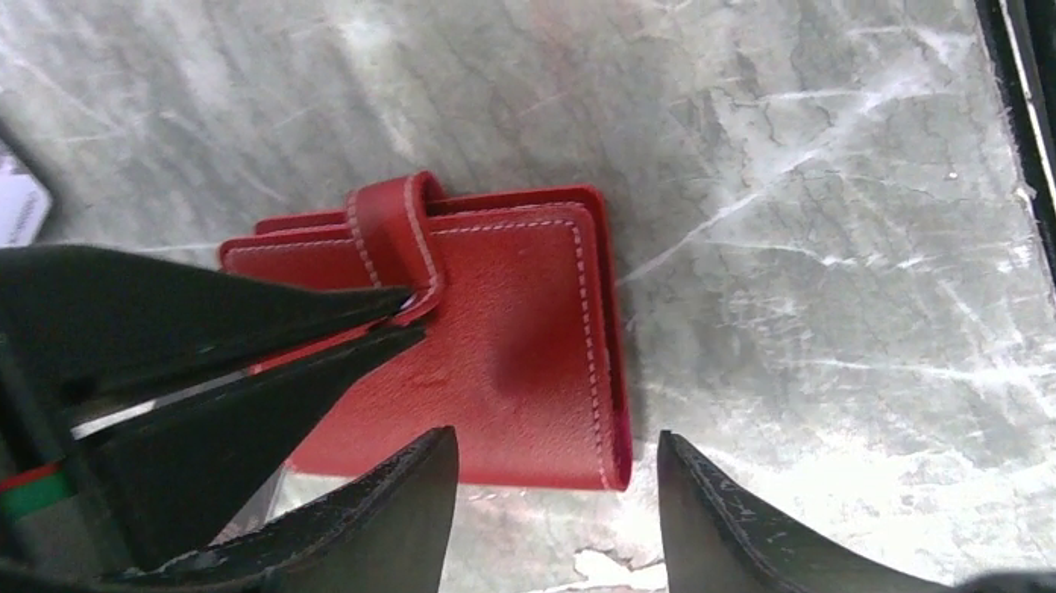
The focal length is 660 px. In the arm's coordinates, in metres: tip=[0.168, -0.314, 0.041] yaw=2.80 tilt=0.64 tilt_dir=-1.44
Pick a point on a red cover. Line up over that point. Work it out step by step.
Red cover: at (510, 375)
Spot straight below the gripper: (574, 423)
Gap right in the picture ≈ -0.016 m
Gap up in the picture ≈ 0.010 m
Picture right, in the arm's axes = (cos(yaw), sin(yaw)) = (cos(2.80), sin(2.80)) = (-0.942, 0.335)
Picture up, in the arm's axes = (-sin(yaw), cos(yaw)) = (-0.335, -0.942)
Move = gap right × picture right + gap up × picture up = -0.016 × (-0.942, 0.335) + 0.010 × (-0.335, -0.942) = (0.012, -0.015) m
Target = tip + move = (0.168, -0.314) + (0.012, -0.015) = (0.180, -0.329) m
Length of the move = √(0.012² + (-0.015)²) = 0.019 m
Already lined up (within 0.02 m)? 0.019 < 0.02, so yes
